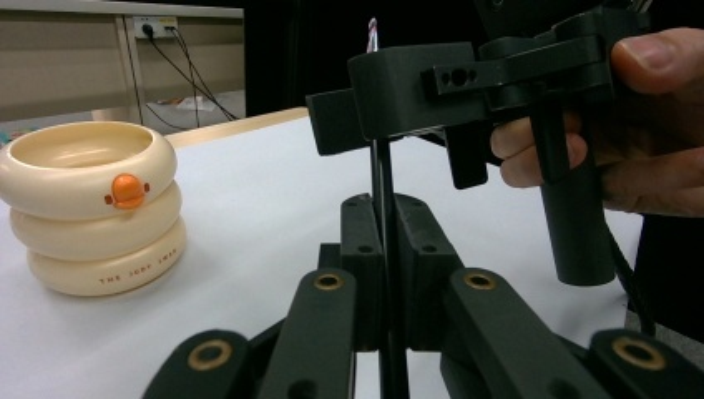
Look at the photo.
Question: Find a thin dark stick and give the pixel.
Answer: (382, 206)

